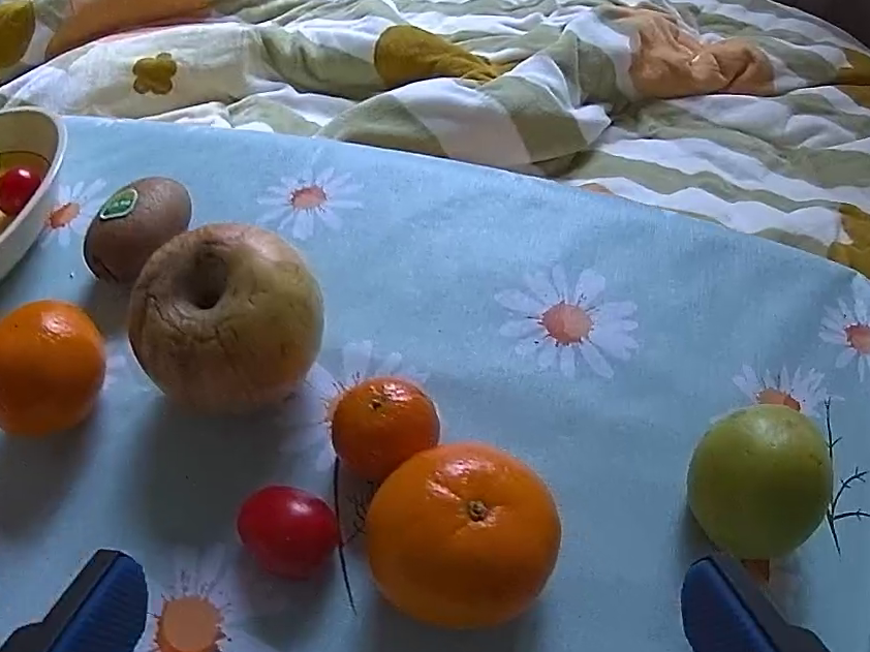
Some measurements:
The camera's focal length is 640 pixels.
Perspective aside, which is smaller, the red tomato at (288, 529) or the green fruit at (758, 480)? The red tomato.
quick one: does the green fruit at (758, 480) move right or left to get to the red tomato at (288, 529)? Left.
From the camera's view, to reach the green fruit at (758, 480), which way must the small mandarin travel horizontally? Right.
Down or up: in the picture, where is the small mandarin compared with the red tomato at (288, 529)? Up.
